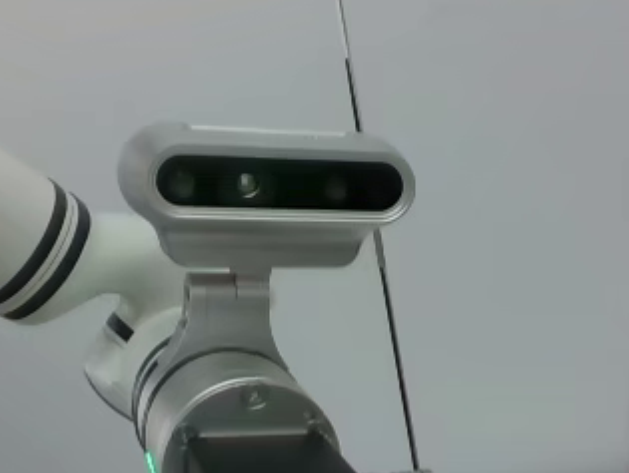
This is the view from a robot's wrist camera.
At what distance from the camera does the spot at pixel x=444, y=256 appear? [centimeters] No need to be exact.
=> Estimated at 78 cm.
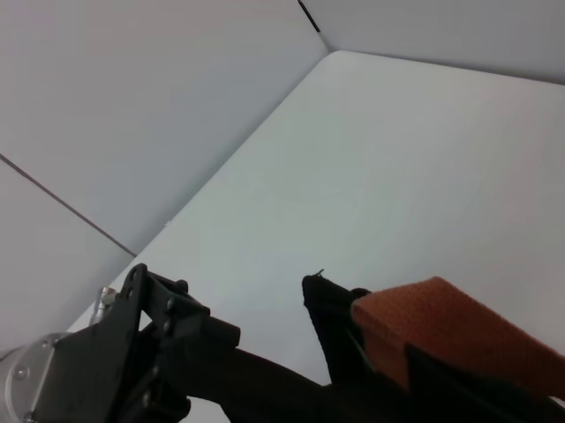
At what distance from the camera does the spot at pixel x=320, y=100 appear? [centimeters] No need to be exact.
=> Estimated at 72 cm.
